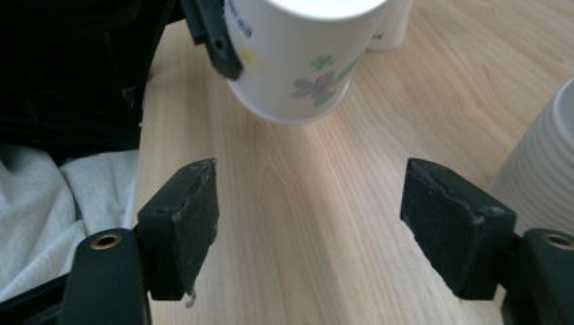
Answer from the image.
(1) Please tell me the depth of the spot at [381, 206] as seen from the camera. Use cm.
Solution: Roughly 22.0 cm.
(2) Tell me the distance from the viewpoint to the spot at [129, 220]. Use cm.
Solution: Roughly 27.0 cm.
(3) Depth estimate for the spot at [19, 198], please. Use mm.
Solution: Roughly 249 mm.
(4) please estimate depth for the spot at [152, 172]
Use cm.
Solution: Roughly 28.5 cm.
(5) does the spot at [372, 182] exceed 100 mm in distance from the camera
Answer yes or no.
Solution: Yes.
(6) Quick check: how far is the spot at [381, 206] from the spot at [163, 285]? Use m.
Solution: Roughly 0.181 m.
